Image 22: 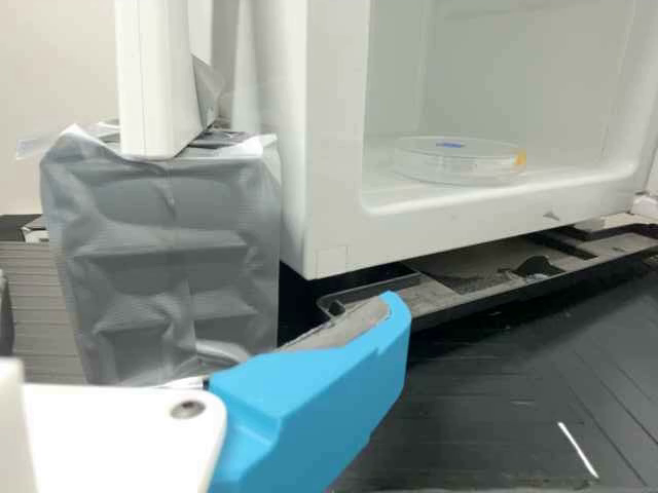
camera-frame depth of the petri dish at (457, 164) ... 301 mm
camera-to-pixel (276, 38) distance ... 224 mm
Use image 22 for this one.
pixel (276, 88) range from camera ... 232 mm
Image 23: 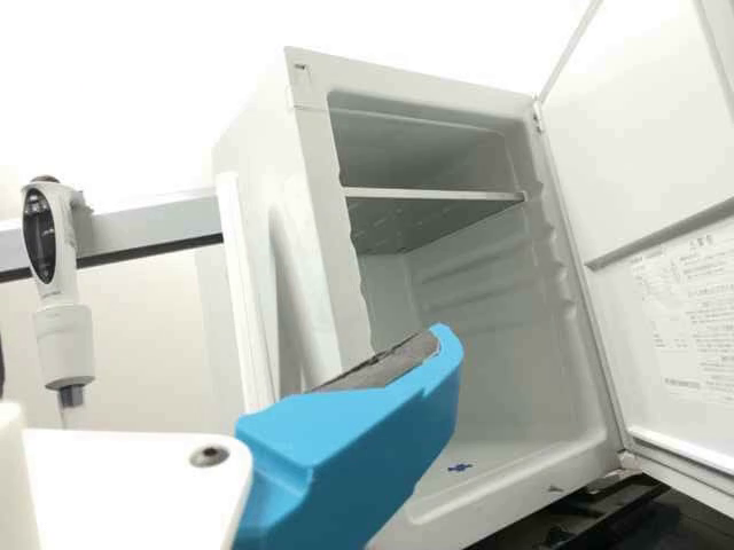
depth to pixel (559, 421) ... 581 mm
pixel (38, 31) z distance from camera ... 1052 mm
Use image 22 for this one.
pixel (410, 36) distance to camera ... 518 mm
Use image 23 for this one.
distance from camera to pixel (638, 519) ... 473 mm
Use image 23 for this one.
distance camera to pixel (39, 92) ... 1054 mm
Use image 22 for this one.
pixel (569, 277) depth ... 321 mm
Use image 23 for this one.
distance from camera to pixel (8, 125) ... 1053 mm
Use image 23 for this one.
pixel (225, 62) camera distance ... 1054 mm
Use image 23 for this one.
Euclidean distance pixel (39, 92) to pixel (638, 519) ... 1264 mm
